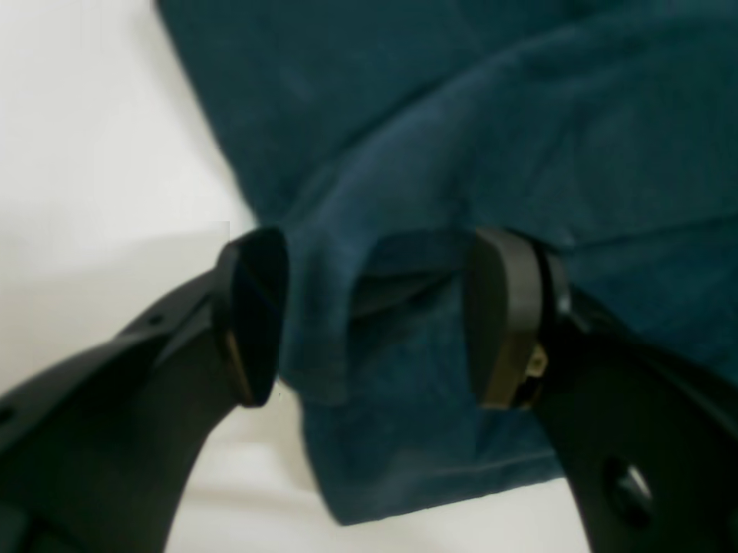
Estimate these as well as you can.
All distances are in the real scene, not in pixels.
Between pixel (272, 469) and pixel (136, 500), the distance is 127 mm.
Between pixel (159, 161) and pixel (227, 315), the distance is 108 mm.
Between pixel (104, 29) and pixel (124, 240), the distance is 77 mm.
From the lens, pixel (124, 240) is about 175 mm away.
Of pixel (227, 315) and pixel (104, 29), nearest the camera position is pixel (227, 315).
